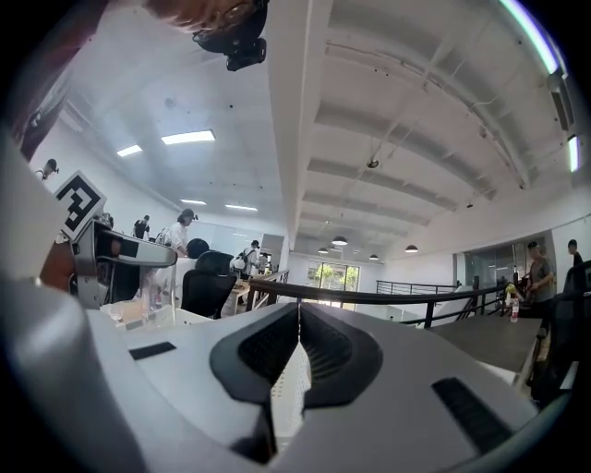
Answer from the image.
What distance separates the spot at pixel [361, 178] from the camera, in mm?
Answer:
3343
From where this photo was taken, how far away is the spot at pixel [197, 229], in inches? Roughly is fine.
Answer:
200
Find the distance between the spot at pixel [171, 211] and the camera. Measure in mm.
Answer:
4766
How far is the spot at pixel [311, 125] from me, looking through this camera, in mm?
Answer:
1975
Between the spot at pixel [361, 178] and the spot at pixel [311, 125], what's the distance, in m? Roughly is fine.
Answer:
2.00
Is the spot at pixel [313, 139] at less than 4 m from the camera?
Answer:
Yes
